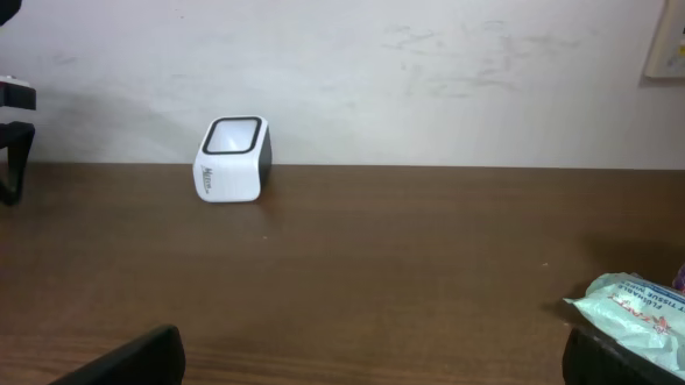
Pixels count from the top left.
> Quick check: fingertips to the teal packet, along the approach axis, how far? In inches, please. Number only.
5.9
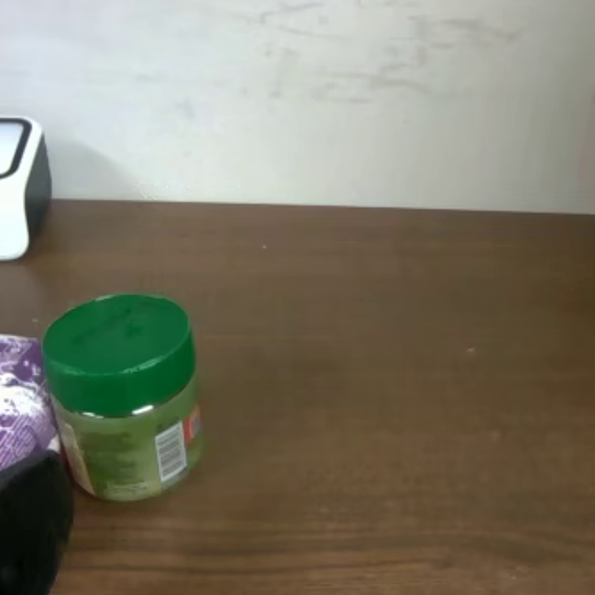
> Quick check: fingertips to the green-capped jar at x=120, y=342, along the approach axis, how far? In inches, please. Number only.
6.1
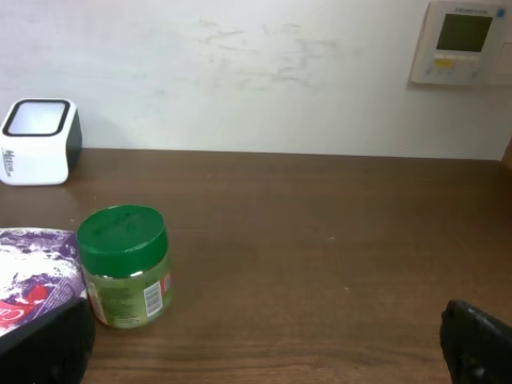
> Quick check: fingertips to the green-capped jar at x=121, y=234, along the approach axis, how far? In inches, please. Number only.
6.1
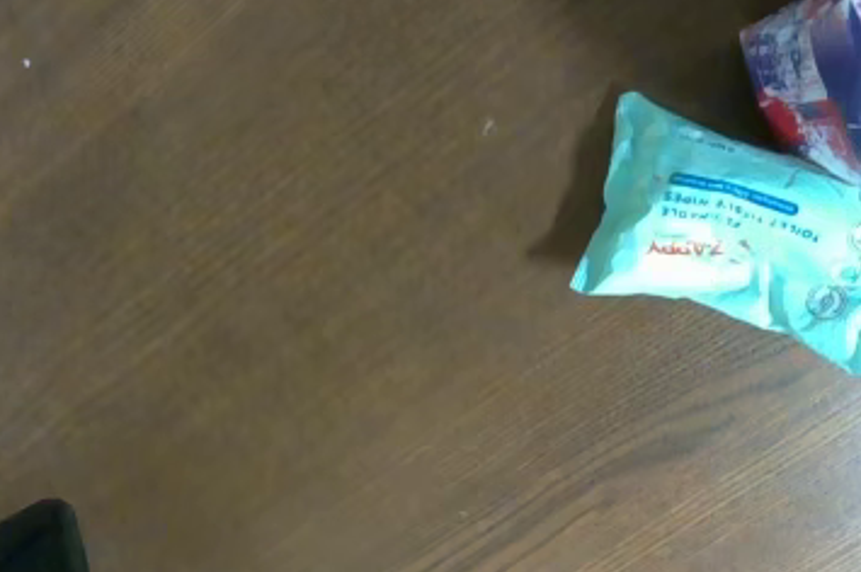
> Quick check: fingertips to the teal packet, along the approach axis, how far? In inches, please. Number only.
8.2
